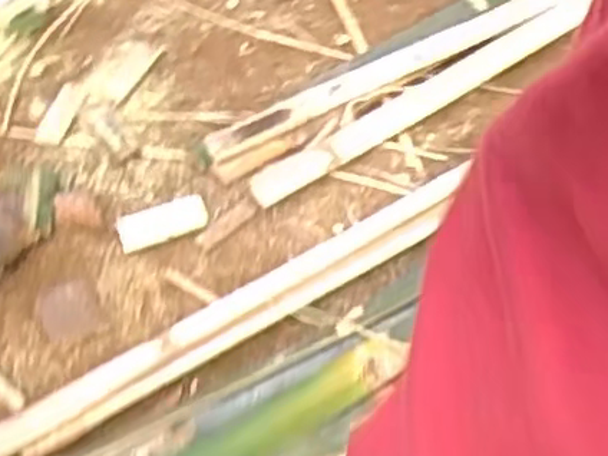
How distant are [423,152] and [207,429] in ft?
1.213

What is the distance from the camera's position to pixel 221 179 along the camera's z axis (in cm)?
84.9

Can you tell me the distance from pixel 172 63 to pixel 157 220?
0.909ft

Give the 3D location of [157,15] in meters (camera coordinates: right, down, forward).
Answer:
(-0.180, -0.261, 1.059)

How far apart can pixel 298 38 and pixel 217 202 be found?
26.4cm

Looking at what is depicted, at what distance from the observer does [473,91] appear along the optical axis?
90.8 cm

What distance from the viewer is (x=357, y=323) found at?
0.670 metres

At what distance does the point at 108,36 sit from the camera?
105.6 cm

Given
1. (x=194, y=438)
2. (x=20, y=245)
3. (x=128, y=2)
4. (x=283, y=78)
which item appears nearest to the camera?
(x=194, y=438)

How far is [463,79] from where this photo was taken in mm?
915

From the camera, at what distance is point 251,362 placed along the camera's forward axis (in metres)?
0.711

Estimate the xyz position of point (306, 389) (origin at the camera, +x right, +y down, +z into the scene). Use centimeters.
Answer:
(0.2, 11.8, 63.3)

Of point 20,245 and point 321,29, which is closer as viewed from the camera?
point 20,245

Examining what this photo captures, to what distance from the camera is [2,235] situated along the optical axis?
75.8 cm

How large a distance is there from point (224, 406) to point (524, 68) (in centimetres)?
51.5

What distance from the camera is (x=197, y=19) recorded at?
1.027 meters

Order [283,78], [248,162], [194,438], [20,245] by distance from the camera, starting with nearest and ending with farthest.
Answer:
[194,438] → [20,245] → [248,162] → [283,78]

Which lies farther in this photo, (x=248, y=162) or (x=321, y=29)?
(x=321, y=29)

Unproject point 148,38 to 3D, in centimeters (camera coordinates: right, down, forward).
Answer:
(-18.8, -22.9, 104.2)

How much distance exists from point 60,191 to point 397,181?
13.09 inches

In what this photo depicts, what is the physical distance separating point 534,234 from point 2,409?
26.02 inches

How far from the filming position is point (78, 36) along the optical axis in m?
1.056
